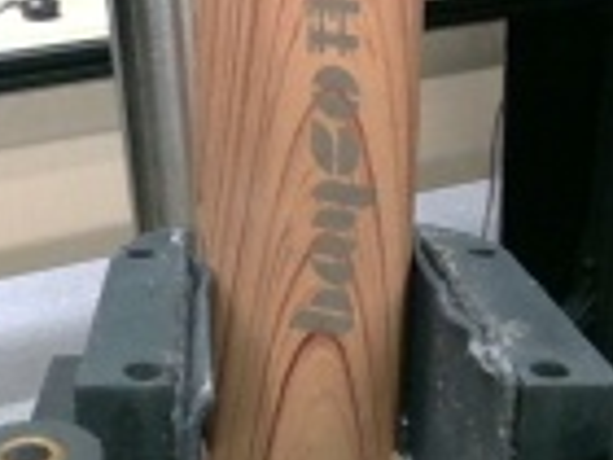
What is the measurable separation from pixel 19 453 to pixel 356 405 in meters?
0.035

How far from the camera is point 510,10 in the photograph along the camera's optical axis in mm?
1313

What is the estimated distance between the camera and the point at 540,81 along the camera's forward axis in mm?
1415

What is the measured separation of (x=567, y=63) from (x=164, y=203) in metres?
1.331

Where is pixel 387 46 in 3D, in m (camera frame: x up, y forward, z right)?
(0.017, 0.089, 0.007)

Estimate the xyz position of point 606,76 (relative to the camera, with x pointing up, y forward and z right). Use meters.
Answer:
(0.212, 1.355, 0.412)

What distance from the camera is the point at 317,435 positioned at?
0.307 feet

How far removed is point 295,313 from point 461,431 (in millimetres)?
19

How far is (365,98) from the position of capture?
8.9cm

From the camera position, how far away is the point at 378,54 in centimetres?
8.9

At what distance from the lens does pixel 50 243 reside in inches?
75.41

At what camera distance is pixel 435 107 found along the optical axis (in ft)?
7.342

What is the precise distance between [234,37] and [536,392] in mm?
41

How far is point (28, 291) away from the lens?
2.811 metres

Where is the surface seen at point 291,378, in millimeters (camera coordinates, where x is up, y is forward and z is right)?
(-14, 92, -2)

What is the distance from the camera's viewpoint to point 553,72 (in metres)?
1.410
